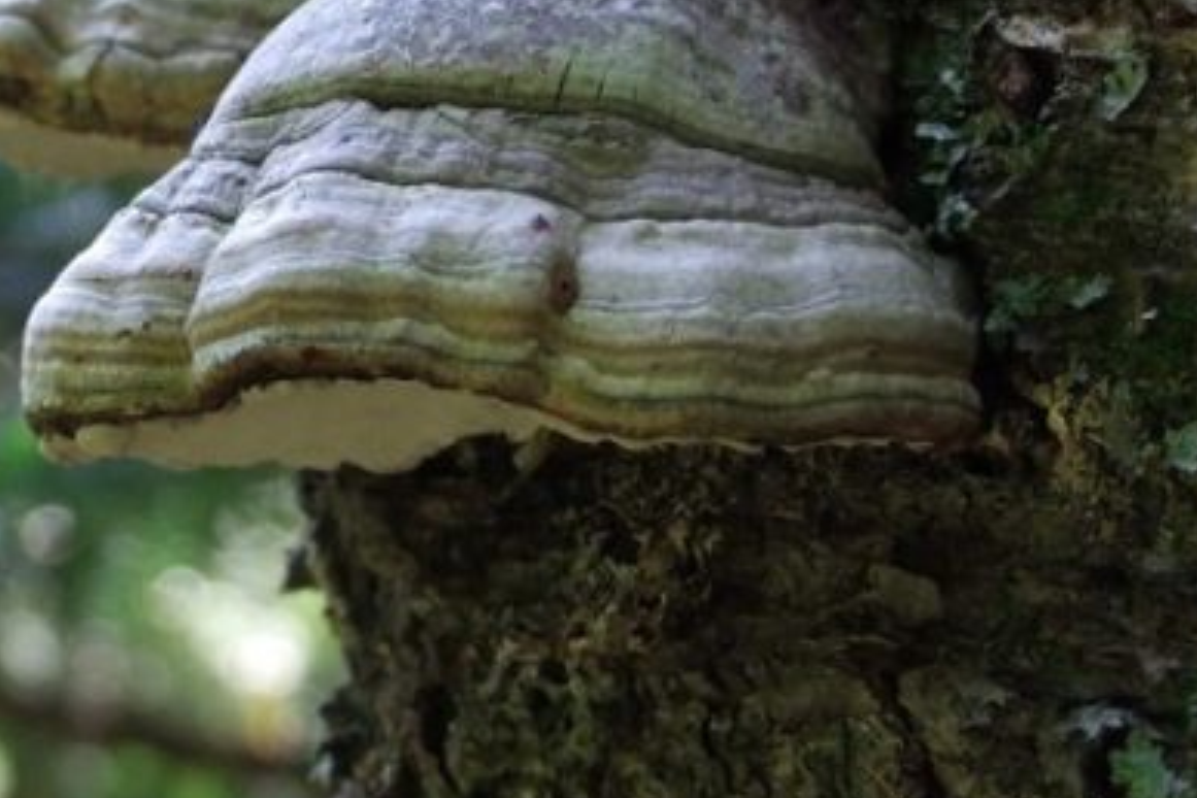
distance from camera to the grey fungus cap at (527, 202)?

approx. 54.6 centimeters

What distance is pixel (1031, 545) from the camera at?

approx. 58.5 centimeters

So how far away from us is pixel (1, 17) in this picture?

approx. 69.2 centimeters

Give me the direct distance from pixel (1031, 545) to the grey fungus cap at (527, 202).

approx. 11.3 centimeters

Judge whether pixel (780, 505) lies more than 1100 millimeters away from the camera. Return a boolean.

false

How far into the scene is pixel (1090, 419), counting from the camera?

approx. 57.6 centimeters

